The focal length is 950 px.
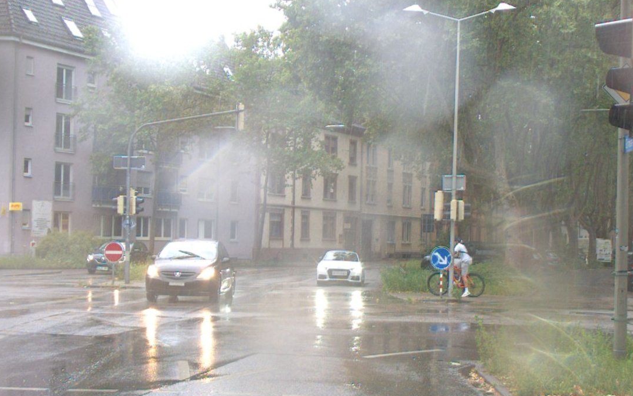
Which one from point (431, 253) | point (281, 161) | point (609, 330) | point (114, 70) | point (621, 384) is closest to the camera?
point (621, 384)

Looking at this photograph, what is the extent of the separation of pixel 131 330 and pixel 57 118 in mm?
29247

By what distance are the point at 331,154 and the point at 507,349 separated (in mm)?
58514

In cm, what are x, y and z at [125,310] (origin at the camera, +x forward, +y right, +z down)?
(2981, -604, 339)

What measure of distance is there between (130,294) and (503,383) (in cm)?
2139

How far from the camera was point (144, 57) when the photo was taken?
5233cm

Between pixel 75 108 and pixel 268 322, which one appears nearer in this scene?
pixel 268 322

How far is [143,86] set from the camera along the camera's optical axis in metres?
54.2

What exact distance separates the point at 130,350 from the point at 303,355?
18699 millimetres

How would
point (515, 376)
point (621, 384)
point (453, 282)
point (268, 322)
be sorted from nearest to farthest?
point (621, 384)
point (515, 376)
point (268, 322)
point (453, 282)

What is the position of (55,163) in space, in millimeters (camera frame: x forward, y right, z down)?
(55877, -15290, -1913)

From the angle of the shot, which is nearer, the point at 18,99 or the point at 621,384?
the point at 621,384

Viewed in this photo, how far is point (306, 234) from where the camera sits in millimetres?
79591

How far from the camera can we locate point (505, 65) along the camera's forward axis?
34.7 m

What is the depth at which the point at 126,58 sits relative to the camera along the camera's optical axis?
55.9 metres

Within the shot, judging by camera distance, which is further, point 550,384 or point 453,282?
point 453,282

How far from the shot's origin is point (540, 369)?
1046 cm

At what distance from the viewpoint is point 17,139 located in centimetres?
5341

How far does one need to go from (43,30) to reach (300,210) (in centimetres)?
2912

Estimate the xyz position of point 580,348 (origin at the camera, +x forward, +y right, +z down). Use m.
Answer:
(11.52, 3.25, 1.76)

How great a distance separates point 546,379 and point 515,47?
97.9 ft

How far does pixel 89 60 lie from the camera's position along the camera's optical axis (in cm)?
5794

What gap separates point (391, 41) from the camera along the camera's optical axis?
33733 millimetres
